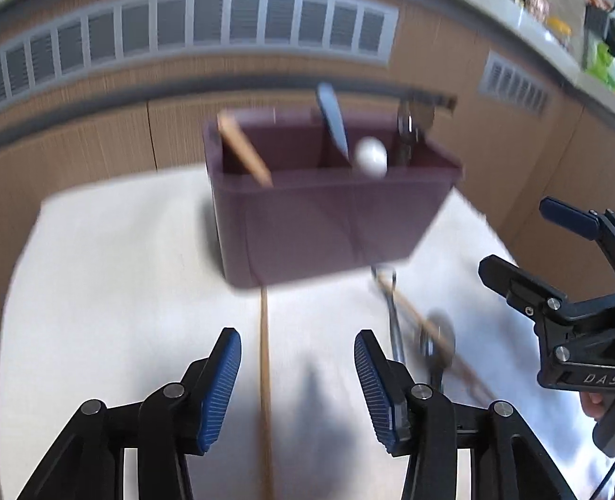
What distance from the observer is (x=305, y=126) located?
0.681 feet

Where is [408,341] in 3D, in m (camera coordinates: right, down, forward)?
(0.079, 0.070, 0.208)

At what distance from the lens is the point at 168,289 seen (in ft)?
0.685

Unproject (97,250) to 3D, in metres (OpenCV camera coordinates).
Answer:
(-0.196, -0.001, 0.221)

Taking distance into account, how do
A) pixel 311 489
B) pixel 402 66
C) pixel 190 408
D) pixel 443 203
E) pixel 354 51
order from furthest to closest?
pixel 402 66 → pixel 354 51 → pixel 443 203 → pixel 311 489 → pixel 190 408

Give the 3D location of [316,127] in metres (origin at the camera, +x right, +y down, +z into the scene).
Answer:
(0.008, -0.095, 0.211)

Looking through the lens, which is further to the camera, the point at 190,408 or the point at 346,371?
the point at 346,371

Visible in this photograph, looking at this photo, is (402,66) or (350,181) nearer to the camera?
(350,181)

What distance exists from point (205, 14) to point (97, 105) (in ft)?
0.502

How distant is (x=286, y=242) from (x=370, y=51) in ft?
0.912

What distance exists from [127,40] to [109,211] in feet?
0.610

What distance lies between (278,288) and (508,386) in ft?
0.713

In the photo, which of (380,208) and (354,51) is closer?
(380,208)

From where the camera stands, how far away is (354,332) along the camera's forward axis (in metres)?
0.209

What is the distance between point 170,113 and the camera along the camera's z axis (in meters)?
0.274

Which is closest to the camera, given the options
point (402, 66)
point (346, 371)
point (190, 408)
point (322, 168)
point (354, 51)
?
point (190, 408)

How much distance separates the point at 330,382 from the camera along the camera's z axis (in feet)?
0.587

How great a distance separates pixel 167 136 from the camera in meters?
0.292

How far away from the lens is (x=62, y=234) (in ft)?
0.743

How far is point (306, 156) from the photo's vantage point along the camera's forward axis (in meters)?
0.226

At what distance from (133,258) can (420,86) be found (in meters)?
0.416

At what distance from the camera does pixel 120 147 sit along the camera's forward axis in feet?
0.901

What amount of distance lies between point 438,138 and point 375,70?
0.584 ft
